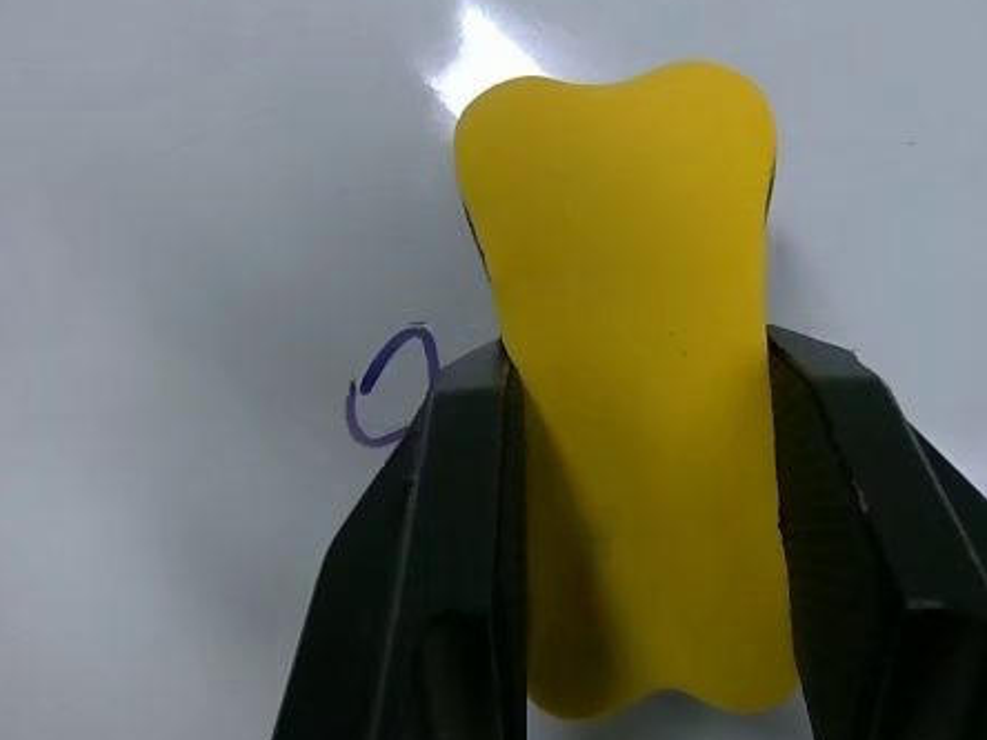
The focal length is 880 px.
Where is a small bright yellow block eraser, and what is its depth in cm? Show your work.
Pixel: (627, 490)
Opposite edges: (612, 84), (643, 697)
Size in the image = sqrt((643 - 612)^2 + (697 - 84)^2) = 614 px
True size ≈ 6.5 cm
Depth = focal length * true size / size in the image = 880 * 6.5 / 614 = 9.3 cm
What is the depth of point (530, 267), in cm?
9.3
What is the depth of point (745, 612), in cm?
8.8
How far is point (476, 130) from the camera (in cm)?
9.7
